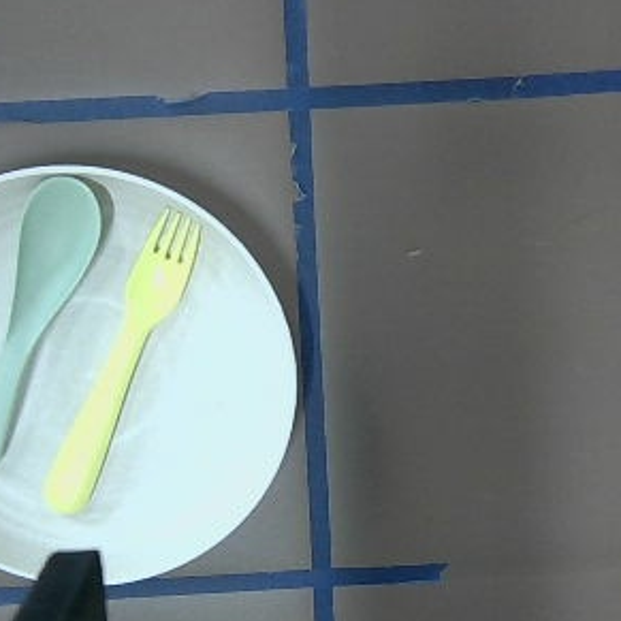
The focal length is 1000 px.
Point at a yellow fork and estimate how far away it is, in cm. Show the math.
Location: (165, 267)
Endpoints: (55, 510), (185, 218)
Apparent span = √((185 - 55)² + (510 - 218)²) = 320 px
Real span ≈ 15.5 cm
Depth = focal length · real span / apparent span = 1000 · 15.5 / 320 = 48.4 cm
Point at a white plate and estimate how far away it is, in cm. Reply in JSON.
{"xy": [201, 438], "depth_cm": 48.5}
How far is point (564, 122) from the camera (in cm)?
45.5
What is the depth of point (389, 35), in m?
0.445
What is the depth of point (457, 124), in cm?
45.4
